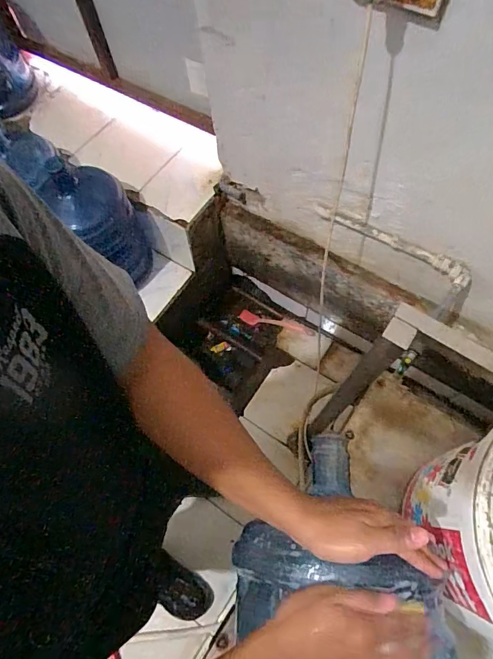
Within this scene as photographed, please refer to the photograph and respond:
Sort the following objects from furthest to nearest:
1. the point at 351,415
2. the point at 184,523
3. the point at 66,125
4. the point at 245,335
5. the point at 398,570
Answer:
the point at 245,335 > the point at 66,125 > the point at 184,523 > the point at 351,415 > the point at 398,570

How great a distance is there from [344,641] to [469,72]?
2.799 feet

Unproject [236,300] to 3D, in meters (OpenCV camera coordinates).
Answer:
(-0.042, -0.127, 1.744)

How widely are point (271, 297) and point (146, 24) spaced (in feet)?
3.07

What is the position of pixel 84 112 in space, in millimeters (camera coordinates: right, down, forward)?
(-568, -760, 1424)

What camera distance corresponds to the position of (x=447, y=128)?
792mm

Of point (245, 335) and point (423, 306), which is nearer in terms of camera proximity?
point (423, 306)

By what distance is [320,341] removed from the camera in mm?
1605

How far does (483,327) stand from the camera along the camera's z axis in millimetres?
1078

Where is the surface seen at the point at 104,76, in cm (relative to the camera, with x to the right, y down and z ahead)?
(-45.8, -81.4, 130.6)

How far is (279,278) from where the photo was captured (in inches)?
57.11

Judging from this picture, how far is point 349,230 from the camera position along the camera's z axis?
110.7 cm

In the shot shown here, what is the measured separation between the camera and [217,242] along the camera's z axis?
1.42m

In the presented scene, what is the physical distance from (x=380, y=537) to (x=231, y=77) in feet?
3.29

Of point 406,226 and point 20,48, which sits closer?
point 406,226

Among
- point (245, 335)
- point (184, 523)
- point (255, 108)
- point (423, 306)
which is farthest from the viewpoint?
point (245, 335)

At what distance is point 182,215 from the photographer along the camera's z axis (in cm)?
119.8

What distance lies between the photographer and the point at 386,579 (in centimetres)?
41.5

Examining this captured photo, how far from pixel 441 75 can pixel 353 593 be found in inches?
32.04

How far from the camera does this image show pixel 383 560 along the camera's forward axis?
16.44 inches

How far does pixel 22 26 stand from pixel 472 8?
4.436 feet

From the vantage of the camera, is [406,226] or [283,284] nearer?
[406,226]

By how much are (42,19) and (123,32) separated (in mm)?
336
